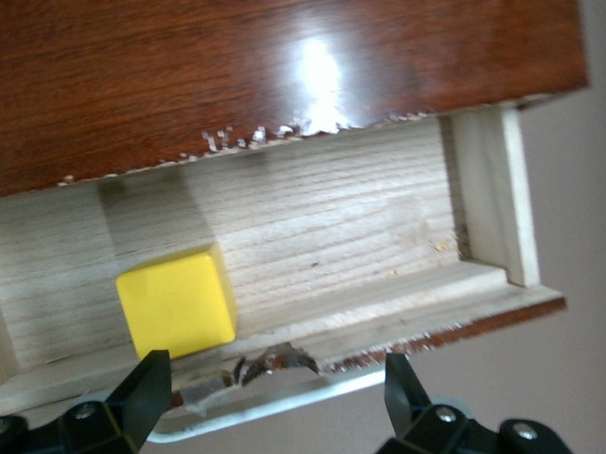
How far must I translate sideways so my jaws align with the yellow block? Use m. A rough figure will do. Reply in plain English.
Taken left-right from the claw, the yellow block is located 0.05 m left.

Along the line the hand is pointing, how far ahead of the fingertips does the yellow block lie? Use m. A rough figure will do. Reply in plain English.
Ignoring sideways offset, the yellow block is ahead of the fingertips along the approach axis by 0.02 m.

